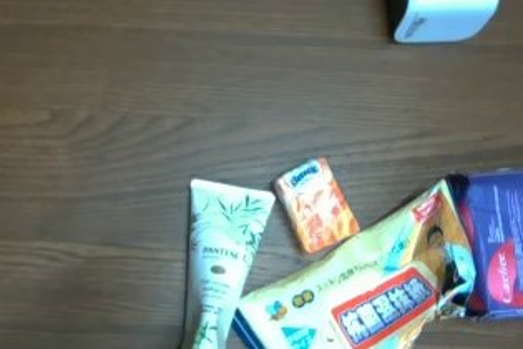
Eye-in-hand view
How wide is the orange box, so I know how far to open the claw in mm? Leave out the unit. 52
longest dimension the orange box
In mm, please. Leave out the unit. 74
Give the depth of the orange box relative to the camera. In mm, please. Leave out the unit. 485
